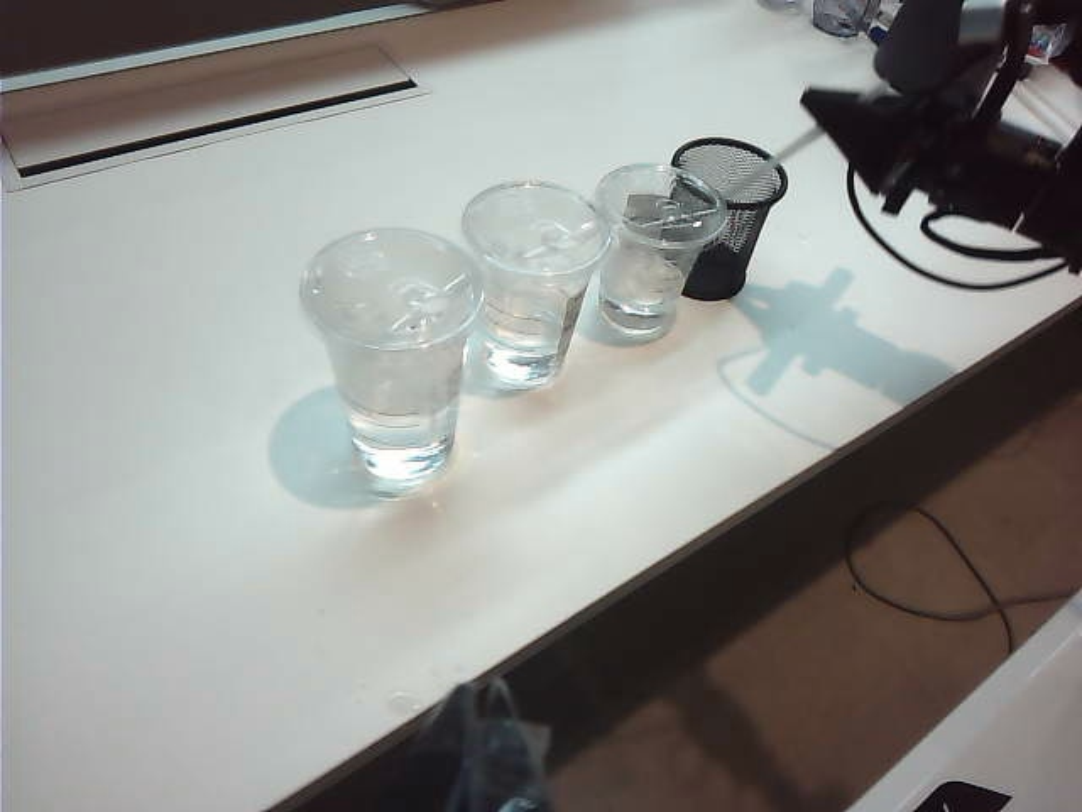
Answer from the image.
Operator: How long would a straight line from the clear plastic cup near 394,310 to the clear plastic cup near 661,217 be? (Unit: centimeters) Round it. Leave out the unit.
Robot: 23
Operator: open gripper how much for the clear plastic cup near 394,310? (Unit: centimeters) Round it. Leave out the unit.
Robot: 8
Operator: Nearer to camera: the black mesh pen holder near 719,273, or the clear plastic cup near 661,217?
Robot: clear plastic cup
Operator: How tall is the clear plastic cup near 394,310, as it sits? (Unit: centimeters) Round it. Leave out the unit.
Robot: 16
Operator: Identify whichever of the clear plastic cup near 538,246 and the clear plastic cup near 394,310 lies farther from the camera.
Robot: clear plastic cup near 538,246
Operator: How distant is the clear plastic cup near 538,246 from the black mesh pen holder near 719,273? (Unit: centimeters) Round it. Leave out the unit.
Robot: 20
